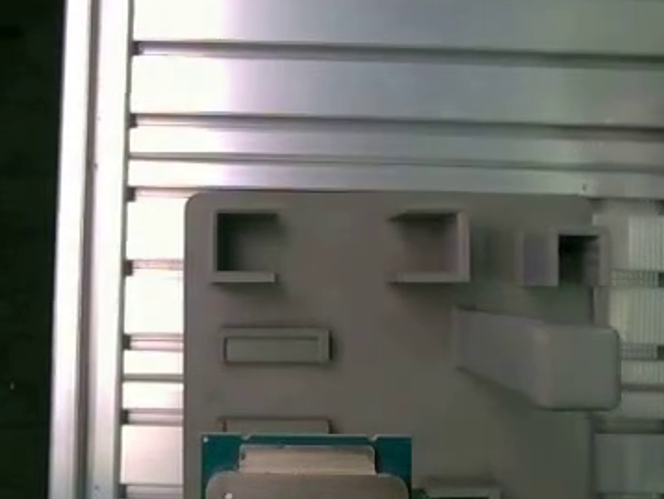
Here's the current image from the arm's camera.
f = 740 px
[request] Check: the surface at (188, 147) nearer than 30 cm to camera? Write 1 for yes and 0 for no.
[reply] 0
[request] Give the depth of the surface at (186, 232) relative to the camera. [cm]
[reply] Roughly 38.6 cm
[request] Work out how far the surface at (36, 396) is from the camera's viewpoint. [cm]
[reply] Roughly 116.4 cm
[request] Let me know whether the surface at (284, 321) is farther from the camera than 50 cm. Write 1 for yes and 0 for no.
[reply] 0
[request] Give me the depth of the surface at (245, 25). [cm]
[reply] Roughly 39.8 cm
